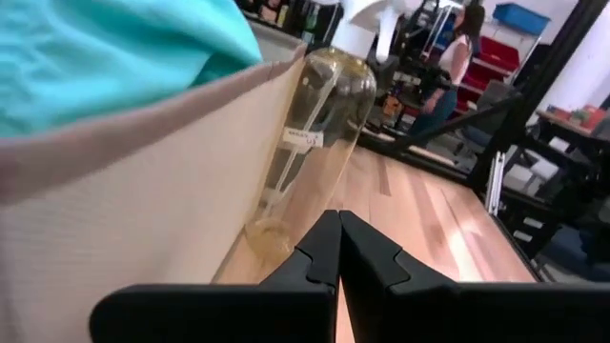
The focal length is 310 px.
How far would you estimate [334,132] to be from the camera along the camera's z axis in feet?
0.925

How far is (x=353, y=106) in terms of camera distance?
0.271m

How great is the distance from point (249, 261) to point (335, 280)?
258mm

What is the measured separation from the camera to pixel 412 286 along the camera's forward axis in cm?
5.9

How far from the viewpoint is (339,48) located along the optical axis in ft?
0.871

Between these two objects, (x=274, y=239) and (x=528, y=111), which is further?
(x=528, y=111)

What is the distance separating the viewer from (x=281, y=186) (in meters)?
0.310

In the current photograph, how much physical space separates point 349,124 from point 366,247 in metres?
0.215

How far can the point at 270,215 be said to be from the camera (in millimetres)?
327

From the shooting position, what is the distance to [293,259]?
71 millimetres

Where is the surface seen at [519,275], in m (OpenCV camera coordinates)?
(0.306, 0.147, 0.441)

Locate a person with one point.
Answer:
(456, 58)

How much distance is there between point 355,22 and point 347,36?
0.013 meters

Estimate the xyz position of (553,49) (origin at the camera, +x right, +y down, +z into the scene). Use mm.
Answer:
(484, -247, 602)

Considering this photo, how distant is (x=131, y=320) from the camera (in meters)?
0.035

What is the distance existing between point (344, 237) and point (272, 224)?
0.249 m

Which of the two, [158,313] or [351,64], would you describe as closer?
[158,313]

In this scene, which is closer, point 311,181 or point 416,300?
point 416,300
